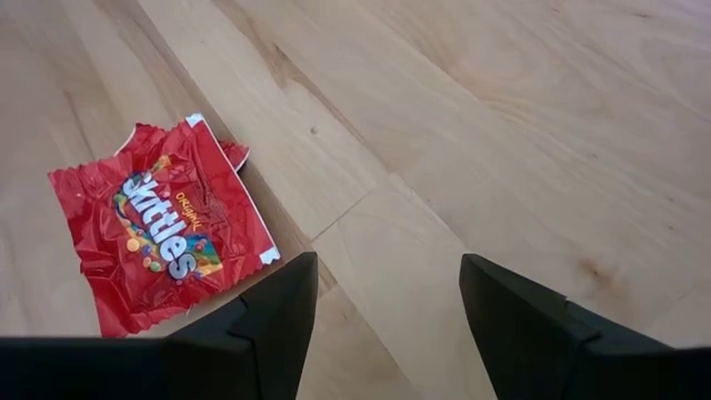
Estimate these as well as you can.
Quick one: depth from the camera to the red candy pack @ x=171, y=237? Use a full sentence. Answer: The red candy pack @ x=171, y=237 appears at a camera distance of 147 mm.
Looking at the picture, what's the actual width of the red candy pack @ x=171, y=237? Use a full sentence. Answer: A gripper closing on the red candy pack @ x=171, y=237 needs an opening of about 71 mm.
